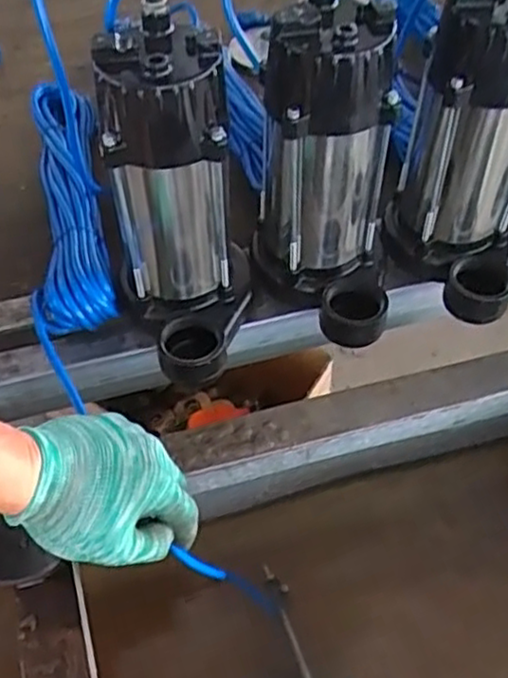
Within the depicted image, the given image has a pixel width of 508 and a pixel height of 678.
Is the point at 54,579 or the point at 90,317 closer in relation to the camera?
the point at 54,579

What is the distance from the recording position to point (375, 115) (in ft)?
1.701

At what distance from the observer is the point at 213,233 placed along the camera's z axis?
0.576m

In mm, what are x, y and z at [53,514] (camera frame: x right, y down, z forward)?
(-128, 112, 434)

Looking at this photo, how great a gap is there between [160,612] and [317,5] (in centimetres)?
53.3

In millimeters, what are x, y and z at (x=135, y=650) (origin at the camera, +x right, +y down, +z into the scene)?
(-113, 295, 639)

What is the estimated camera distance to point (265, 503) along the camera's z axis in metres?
0.622

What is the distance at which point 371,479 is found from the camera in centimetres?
64.8

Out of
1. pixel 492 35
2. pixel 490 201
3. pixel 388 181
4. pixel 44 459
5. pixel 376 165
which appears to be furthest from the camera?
pixel 388 181

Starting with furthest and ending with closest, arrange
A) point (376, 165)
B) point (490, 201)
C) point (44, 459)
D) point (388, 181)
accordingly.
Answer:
point (388, 181), point (490, 201), point (376, 165), point (44, 459)

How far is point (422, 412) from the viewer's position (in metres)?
0.586

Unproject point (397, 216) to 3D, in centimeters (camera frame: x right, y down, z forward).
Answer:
(13.9, -11.8, 69.2)

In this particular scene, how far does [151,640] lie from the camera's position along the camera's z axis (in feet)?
2.098

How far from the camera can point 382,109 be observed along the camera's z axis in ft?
1.701

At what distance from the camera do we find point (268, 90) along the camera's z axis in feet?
1.764

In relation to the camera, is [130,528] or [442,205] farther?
[442,205]

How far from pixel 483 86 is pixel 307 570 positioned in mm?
433

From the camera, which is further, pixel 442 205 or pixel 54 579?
pixel 442 205

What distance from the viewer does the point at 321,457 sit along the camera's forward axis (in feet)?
1.924

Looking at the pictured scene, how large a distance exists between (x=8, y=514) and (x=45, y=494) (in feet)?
0.092

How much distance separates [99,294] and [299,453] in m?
0.220

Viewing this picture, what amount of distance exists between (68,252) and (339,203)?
0.803 feet

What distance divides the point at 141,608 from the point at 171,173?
40.4cm
